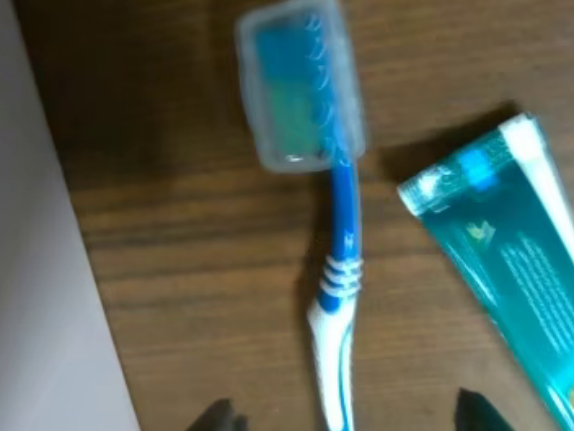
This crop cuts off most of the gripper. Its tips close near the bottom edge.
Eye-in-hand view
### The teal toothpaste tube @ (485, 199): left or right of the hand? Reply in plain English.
From the hand's current position, the teal toothpaste tube @ (485, 199) is to the right.

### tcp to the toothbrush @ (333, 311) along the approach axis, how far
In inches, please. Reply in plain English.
The approach depth from the fingertips to the toothbrush @ (333, 311) is about 2.0 inches.

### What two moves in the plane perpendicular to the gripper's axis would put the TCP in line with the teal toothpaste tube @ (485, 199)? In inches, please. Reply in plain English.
To center the teal toothpaste tube @ (485, 199) on the tool axis, the gripper moves 1.4 inches right and 1.1 inches up.

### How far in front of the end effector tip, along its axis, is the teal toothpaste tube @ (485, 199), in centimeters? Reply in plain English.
The gripper's remaining advance to be level with the teal toothpaste tube @ (485, 199) is 4.3 centimeters.

